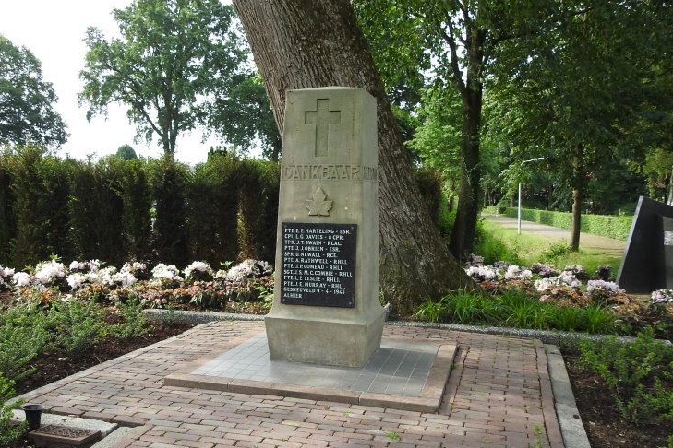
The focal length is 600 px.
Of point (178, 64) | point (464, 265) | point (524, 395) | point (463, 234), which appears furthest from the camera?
point (178, 64)

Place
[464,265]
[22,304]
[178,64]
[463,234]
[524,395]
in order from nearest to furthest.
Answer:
1. [524,395]
2. [22,304]
3. [464,265]
4. [463,234]
5. [178,64]

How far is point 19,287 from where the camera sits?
9313mm

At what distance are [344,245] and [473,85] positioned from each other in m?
9.82

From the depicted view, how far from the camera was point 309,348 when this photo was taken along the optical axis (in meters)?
6.07

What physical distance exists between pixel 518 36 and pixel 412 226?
23.2 feet

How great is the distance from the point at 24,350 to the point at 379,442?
3.65m

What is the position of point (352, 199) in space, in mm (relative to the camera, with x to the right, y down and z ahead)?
(147, -236, 5904)

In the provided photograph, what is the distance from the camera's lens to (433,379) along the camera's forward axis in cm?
560

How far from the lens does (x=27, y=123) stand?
5006cm

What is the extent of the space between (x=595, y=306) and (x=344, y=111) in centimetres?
487

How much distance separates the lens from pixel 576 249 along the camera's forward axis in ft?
68.4

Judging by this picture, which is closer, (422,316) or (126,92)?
(422,316)

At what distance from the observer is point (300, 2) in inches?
317

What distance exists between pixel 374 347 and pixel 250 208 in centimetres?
639

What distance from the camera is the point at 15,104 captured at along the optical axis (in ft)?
160

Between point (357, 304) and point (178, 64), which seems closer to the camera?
point (357, 304)

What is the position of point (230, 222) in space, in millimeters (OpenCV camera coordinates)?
(-2192, -28, 12261)

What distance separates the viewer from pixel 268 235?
1232 cm

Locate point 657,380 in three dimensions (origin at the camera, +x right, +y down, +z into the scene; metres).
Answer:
(2.71, 1.33, 5.26)

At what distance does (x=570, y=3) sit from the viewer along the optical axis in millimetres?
12756

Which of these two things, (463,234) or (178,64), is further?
(178,64)

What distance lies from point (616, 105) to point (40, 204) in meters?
12.4
